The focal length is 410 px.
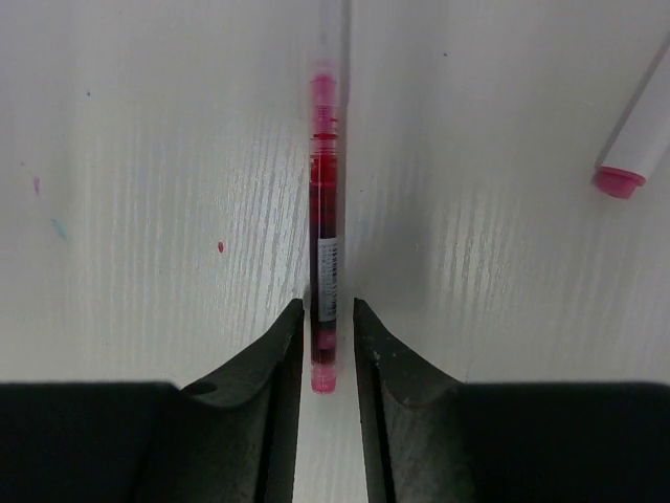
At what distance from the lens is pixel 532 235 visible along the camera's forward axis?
0.138 meters

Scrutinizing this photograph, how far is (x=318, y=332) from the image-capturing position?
0.483 ft

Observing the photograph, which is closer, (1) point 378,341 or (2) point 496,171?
(1) point 378,341

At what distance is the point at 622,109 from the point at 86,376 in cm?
22.8

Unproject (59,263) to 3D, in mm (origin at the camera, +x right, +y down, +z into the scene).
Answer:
(-114, 5, 169)

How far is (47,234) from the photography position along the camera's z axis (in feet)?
0.547

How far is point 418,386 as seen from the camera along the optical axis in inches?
2.95

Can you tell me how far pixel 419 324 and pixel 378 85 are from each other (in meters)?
0.085

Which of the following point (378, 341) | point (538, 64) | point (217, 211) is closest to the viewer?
point (378, 341)

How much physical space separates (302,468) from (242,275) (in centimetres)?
8.6

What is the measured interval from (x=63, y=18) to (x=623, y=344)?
0.231m

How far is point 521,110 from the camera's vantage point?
131 millimetres

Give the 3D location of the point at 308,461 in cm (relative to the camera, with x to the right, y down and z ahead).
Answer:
(-1.0, 8.7, 16.9)

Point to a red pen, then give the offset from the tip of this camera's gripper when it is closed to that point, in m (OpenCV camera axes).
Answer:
(325, 241), offset (-0.001, -0.025, -0.004)

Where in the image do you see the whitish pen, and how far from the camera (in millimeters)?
[641, 136], 122 millimeters

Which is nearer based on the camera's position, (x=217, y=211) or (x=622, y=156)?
(x=622, y=156)

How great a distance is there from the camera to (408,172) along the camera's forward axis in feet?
0.459

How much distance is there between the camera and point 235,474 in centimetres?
6.1

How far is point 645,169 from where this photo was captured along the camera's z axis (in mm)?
121
